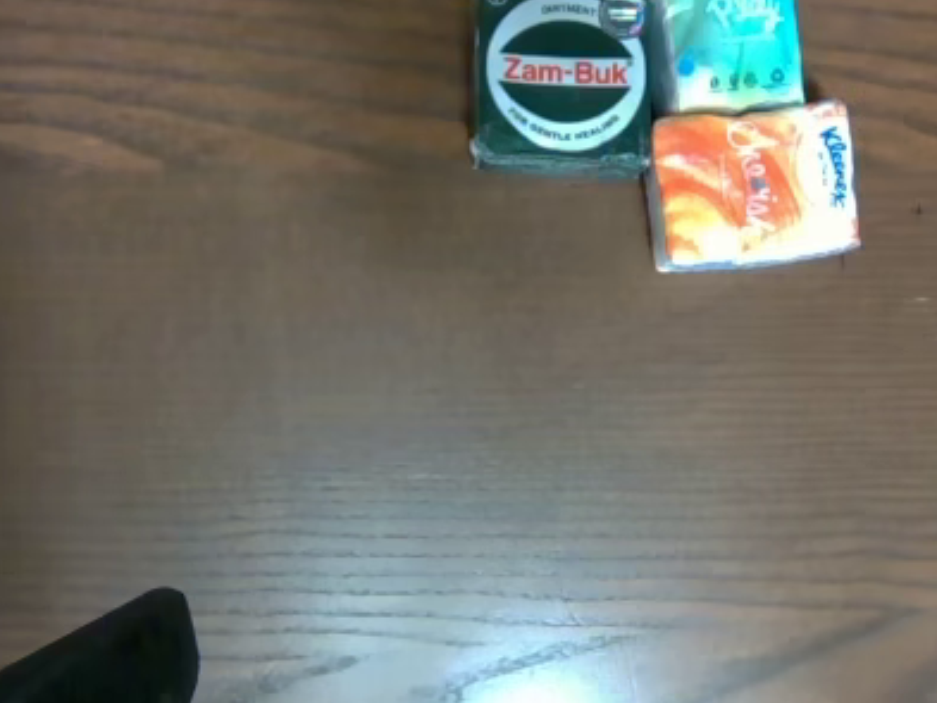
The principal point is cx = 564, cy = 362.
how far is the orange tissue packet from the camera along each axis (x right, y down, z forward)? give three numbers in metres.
0.066, -0.067, 0.273
